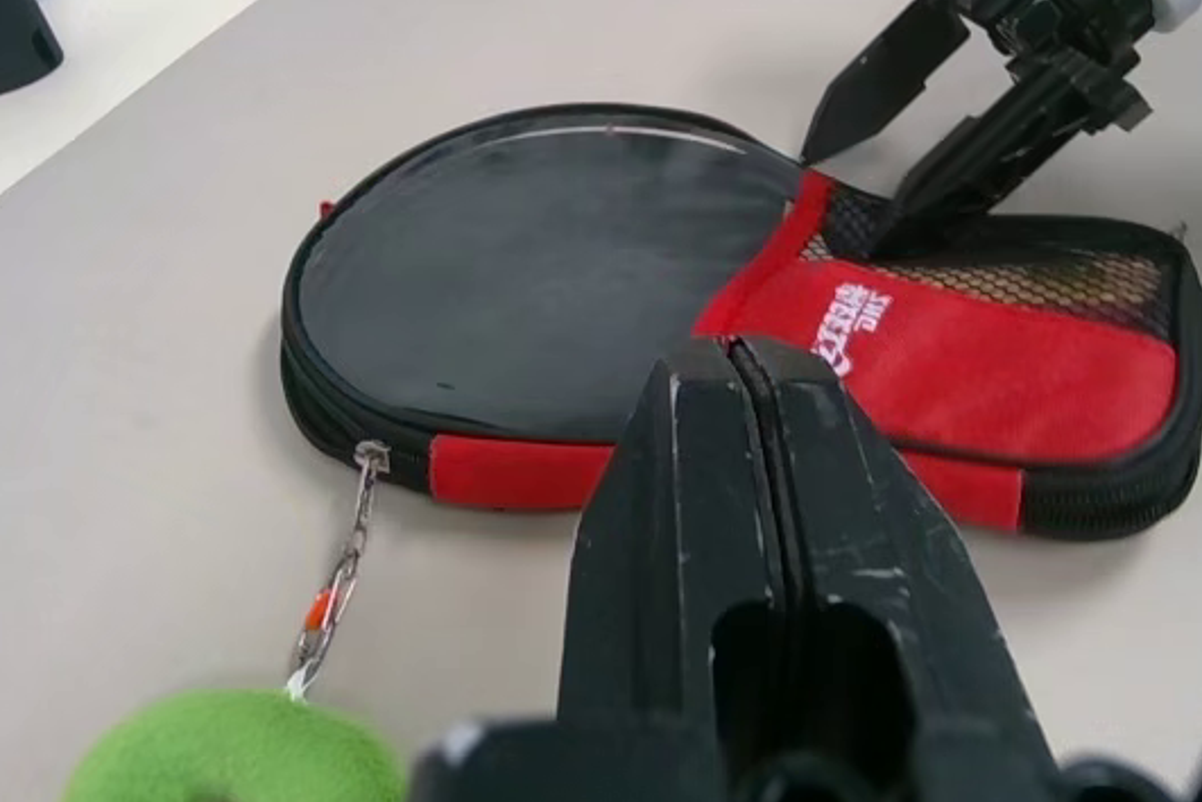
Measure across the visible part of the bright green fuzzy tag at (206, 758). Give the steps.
Physical span: about 6.7 cm
Endpoints: (84, 758), (395, 758)
Span in pixels = 395 - 84 = 311 px
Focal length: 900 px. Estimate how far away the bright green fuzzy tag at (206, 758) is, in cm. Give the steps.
Depth = focal length * physical span / span in pixels = 900 * 6.7 / 311 = 19.4 cm
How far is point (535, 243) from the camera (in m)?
0.312
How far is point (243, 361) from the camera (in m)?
0.316
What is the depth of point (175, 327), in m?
0.338
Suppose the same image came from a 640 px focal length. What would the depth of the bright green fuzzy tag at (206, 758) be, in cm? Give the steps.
Depth = focal length * physical span / span in pixels = 640 * 6.7 / 311 = 13.8 cm
